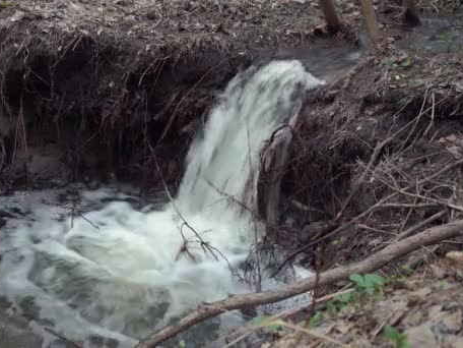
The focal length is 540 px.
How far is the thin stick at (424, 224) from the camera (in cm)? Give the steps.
Opposite edges: (393, 241), (447, 209)
Real span ≈ 40.0 cm
Span in the image = √((447 - 393)² + (241 - 209)²) = 63 px
Depth = focal length × real span / span in the image = 540 × 40.0 / 63 = 342.9 cm
